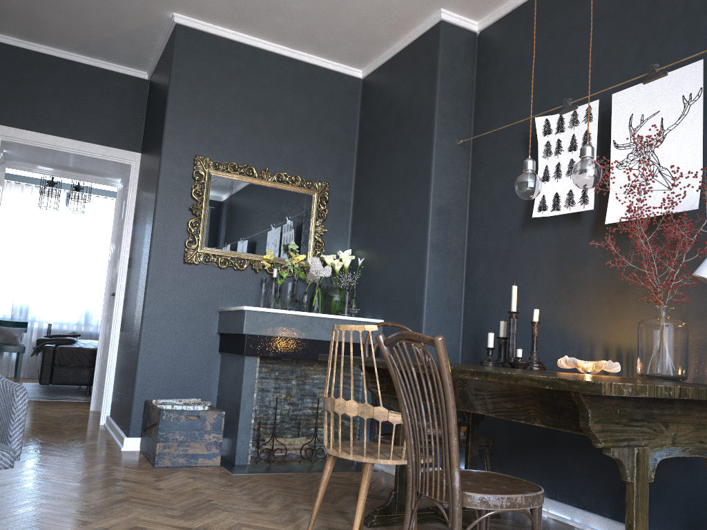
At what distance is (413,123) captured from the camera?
165 inches

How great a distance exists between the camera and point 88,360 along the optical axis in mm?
6628

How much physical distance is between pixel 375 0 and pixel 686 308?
267 cm

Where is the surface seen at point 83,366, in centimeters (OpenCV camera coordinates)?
(-291, 99, 661)

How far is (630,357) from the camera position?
9.18ft

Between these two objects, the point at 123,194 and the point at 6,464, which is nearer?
the point at 6,464

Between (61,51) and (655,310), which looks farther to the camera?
(61,51)

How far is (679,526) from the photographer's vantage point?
2.50m

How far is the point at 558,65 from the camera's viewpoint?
11.3 ft

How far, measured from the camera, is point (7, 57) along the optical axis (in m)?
4.84

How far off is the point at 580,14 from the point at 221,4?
231 centimetres

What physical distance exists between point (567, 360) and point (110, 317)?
4585mm

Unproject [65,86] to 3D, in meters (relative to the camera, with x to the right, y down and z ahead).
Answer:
(-2.36, -1.54, 5.02)

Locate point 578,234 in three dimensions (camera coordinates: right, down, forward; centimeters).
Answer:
(116, -21, 316)

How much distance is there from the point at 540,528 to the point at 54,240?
29.1 feet

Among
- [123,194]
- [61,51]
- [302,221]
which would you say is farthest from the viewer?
[123,194]

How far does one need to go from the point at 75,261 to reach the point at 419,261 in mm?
6929

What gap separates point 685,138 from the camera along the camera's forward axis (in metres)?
2.58

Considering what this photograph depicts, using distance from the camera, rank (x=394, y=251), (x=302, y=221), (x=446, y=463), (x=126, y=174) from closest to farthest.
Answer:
1. (x=446, y=463)
2. (x=394, y=251)
3. (x=302, y=221)
4. (x=126, y=174)

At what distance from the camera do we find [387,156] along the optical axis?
4461 mm

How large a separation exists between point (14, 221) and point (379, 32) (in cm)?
682

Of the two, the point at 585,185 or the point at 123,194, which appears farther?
the point at 123,194

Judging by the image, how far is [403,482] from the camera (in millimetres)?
2747
